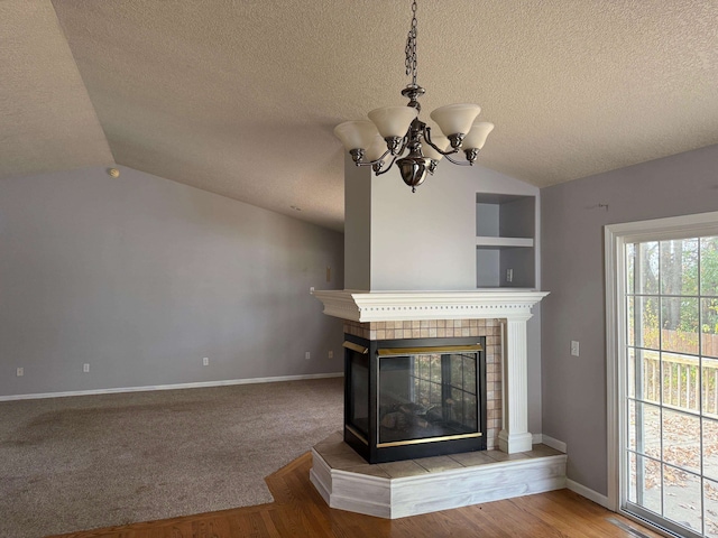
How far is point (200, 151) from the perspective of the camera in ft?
16.7

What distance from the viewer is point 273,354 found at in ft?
24.5

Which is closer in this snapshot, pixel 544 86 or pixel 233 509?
pixel 544 86

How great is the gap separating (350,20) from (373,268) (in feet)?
5.66

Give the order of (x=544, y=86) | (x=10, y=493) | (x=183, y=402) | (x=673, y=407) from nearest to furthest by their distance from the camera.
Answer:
1. (x=544, y=86)
2. (x=673, y=407)
3. (x=10, y=493)
4. (x=183, y=402)

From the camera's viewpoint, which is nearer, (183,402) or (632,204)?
(632,204)

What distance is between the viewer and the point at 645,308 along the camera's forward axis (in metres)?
3.16

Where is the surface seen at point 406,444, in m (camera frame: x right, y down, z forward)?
(0.34, 1.24, 3.49)

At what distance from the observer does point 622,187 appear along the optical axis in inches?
127

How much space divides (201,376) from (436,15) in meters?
6.23

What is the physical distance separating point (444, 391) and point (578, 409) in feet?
3.17

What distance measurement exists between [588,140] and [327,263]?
5.35 m

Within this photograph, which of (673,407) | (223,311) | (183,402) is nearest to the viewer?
(673,407)

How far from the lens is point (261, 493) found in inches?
138

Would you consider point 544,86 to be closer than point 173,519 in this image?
Yes

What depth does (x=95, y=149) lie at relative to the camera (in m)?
5.96

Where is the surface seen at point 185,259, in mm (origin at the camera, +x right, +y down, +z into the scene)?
(-2484, -137, 7055)

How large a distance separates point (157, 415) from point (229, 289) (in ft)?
7.24

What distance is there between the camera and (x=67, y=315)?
6.56 metres

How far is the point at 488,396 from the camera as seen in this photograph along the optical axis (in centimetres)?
377

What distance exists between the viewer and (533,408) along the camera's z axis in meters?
3.92

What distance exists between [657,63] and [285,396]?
5557 millimetres

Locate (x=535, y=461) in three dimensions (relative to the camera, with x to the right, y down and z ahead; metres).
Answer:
(1.27, 1.38, 3.53)
